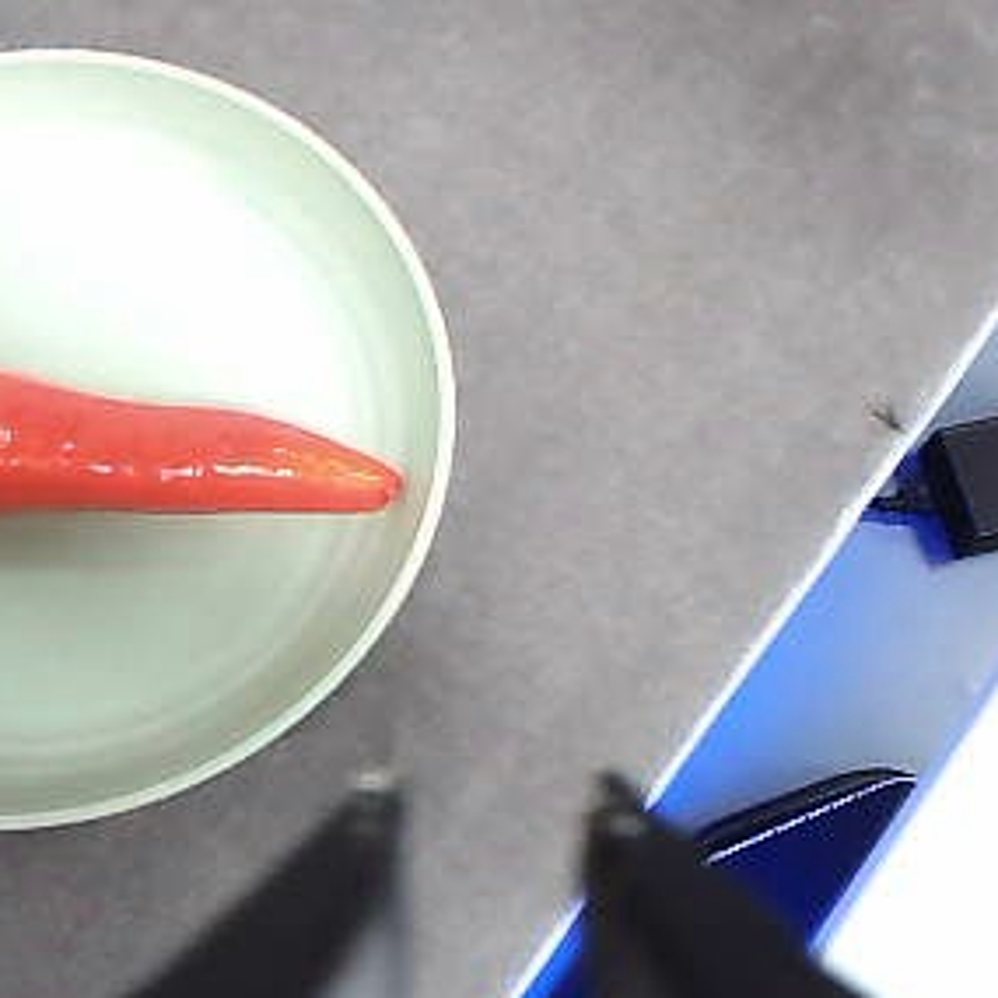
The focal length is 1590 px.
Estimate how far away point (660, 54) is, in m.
0.45
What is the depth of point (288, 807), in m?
0.38
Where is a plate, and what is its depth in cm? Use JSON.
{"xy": [124, 225], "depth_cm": 41.7}
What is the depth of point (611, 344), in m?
0.42
